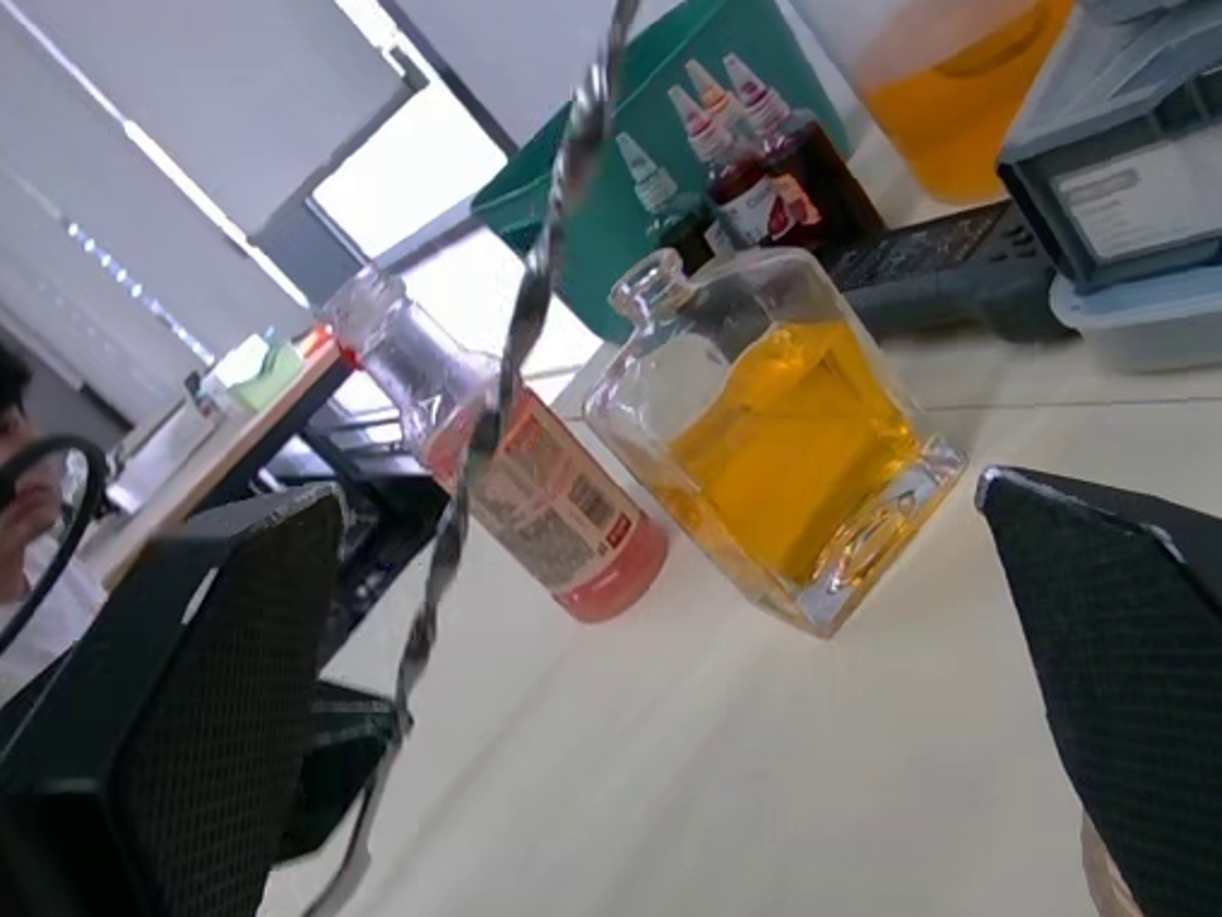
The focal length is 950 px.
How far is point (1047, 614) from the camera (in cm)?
9.0
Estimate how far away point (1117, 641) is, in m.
0.078
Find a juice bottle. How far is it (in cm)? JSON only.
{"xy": [799, 152], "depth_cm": 51.2}
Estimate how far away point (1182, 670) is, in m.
0.070
